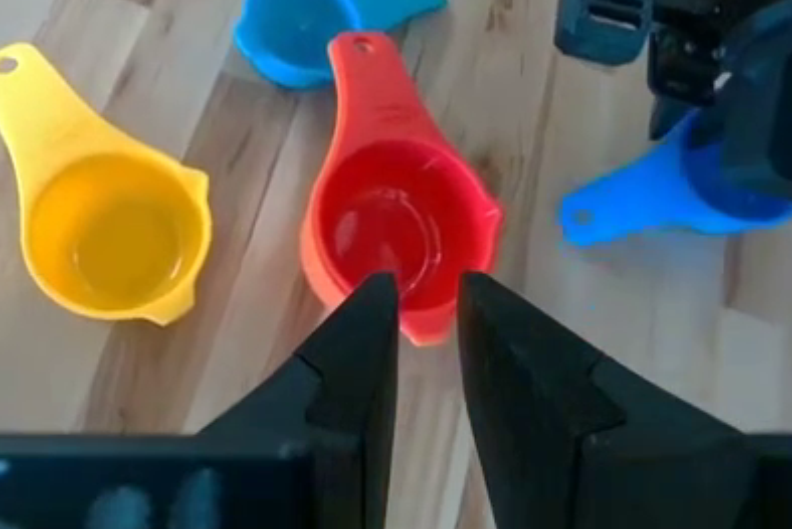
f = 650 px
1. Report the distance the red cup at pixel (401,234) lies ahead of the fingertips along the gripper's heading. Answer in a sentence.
To be level with the red cup at pixel (401,234), the gripper must still advance 8 in.
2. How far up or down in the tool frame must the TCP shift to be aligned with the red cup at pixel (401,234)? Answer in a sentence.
The gripper's vertical error to the red cup at pixel (401,234), expressed in its own frame, is 3 in down.
